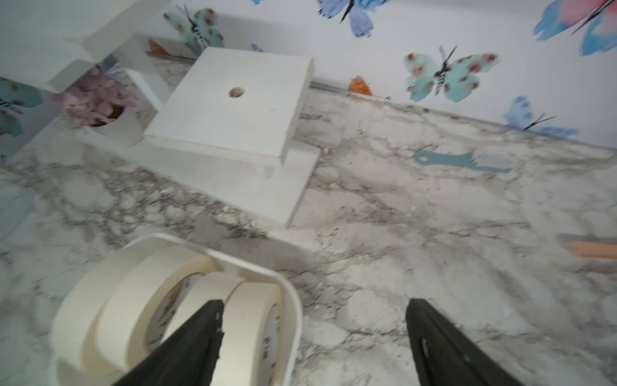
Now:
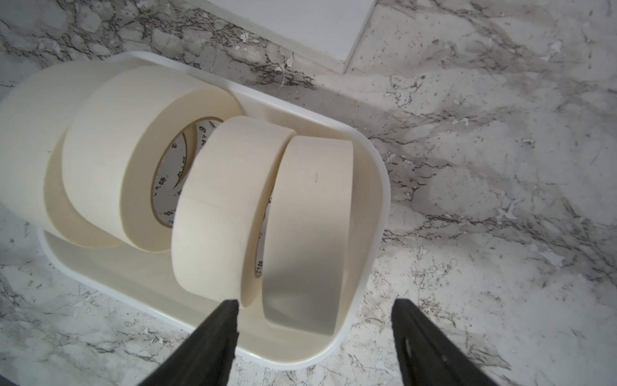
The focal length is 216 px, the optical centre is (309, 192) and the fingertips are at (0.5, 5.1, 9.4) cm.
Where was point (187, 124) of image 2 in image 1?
[180, 280]
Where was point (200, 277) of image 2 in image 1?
out of view
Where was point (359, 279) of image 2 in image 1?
[282, 383]
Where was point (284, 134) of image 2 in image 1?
[236, 283]
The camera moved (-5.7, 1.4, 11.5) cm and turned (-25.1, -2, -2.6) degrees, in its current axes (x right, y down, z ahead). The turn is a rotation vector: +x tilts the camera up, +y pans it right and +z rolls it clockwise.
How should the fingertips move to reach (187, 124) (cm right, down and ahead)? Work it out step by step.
In image 1: (180, 280)
Lens distortion: small, but non-square pixels can throw off triangulation
Depth by eye ≈ 12.6 cm
Right of the camera ≈ -7.1 cm
Down from the camera ≈ -3.6 cm
Offset = (right, down, depth) − fingertips = (-7.1, -3.6, 12.6) − (0.5, 5.1, 9.4) = (-7.6, -8.7, 3.2) cm
Between the fingers? no
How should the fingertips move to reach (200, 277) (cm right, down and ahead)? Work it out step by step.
In image 1: out of view, so can't triangulate
Depth by eye ≈ 10.4 cm
Right of the camera ≈ -5.2 cm
Down from the camera ≈ 3.8 cm
Offset = (right, down, depth) − fingertips = (-5.2, 3.8, 10.4) − (0.5, 5.1, 9.4) = (-5.7, -1.3, 1.0) cm
Between the fingers? no
